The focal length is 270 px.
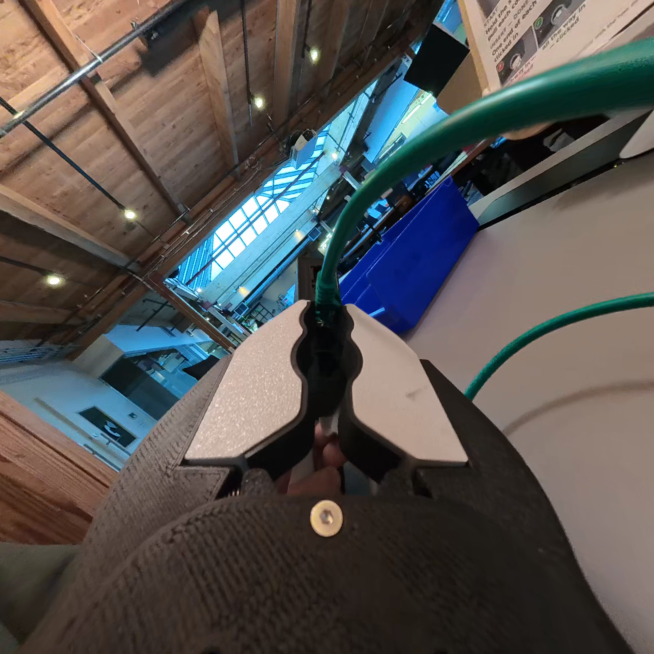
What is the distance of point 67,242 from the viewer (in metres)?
3.50

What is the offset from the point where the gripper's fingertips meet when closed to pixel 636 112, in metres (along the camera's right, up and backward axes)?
(0.390, 0.262, -0.201)

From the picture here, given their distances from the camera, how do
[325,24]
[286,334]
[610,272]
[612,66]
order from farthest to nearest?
[325,24] > [610,272] > [286,334] > [612,66]

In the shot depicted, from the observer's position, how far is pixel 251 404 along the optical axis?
0.253ft

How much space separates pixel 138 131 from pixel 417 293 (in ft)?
13.96

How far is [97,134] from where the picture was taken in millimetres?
2836

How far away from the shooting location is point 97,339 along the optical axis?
4708 mm

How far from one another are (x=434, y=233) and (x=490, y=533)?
1.465ft

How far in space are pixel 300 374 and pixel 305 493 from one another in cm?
13.1

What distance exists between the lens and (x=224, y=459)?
0.06 metres

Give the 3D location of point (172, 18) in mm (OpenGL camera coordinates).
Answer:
(-1230, 2453, -2184)

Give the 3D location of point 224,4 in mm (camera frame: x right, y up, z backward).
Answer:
(-1073, 3376, -2876)

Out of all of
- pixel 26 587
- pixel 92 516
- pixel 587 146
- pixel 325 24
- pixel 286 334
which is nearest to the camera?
pixel 286 334

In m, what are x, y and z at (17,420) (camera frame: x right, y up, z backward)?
(-0.720, -0.217, -0.638)

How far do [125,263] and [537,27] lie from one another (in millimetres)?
5325

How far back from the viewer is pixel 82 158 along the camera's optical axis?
289.2cm

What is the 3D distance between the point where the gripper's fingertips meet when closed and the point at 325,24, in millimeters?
6205

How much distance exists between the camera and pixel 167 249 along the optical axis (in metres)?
4.88

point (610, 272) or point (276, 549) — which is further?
point (610, 272)

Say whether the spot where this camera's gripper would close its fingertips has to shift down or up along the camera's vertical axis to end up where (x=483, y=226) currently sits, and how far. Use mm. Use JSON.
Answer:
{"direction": "up", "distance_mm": 171}

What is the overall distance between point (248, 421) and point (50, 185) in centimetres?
422.6

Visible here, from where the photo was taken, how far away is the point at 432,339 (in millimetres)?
326

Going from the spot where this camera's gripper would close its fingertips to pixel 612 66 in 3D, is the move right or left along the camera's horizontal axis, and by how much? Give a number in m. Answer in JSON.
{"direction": "right", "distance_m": 0.038}

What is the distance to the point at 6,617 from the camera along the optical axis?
0.25 m

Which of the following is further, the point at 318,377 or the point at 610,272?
the point at 610,272

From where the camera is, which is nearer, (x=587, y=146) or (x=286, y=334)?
(x=286, y=334)

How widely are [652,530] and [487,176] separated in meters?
2.47
